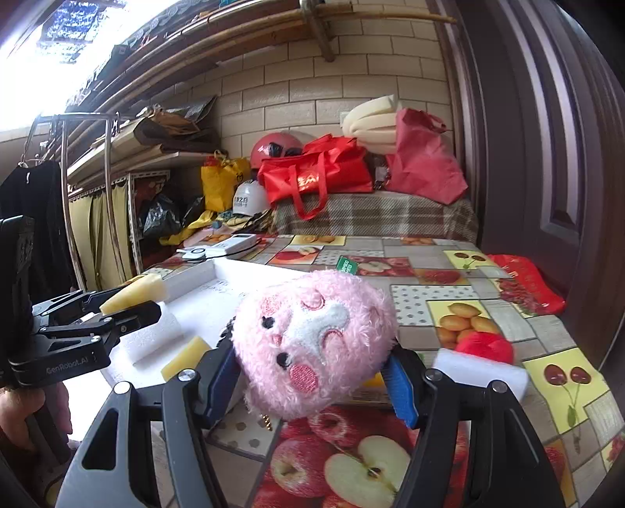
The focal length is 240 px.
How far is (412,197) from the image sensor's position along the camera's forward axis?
0.724 m

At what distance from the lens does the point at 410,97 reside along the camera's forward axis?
2.892 feet

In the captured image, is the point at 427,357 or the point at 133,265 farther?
the point at 133,265

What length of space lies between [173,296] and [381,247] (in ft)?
1.652

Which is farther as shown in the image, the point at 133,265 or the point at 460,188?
the point at 133,265

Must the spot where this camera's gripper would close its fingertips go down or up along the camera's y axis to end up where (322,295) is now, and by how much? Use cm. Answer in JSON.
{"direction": "up", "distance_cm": 2.5}

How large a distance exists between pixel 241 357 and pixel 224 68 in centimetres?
158.6

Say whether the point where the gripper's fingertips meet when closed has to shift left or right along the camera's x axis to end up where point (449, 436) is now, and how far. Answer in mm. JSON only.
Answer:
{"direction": "right", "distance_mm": 36}

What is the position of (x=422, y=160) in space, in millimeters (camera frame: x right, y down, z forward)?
(370, -340, 678)

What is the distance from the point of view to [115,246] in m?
0.791

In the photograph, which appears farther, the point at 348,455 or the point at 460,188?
the point at 460,188

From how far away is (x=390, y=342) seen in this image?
0.089 metres

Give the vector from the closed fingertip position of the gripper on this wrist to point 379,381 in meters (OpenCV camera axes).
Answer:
(0.058, 0.062, 0.052)

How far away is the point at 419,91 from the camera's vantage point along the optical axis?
85.5cm

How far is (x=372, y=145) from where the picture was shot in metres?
0.827

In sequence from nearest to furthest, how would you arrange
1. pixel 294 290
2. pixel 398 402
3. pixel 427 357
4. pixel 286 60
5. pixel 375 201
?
pixel 398 402
pixel 294 290
pixel 427 357
pixel 375 201
pixel 286 60

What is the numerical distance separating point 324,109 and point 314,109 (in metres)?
0.051

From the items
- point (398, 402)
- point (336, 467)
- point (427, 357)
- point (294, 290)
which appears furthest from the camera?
point (427, 357)

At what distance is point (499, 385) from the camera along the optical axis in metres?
0.058

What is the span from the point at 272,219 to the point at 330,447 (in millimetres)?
913

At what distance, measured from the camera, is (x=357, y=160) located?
78.8 centimetres

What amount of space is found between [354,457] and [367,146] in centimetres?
94.7

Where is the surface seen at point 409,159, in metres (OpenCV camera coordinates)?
(0.330, -0.347, 0.699)

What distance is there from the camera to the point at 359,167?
79.0 cm

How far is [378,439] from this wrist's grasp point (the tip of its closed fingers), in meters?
0.118

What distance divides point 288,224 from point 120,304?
0.766 meters

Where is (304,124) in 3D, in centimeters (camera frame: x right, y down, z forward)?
(-2.9, -69.3, 105.7)
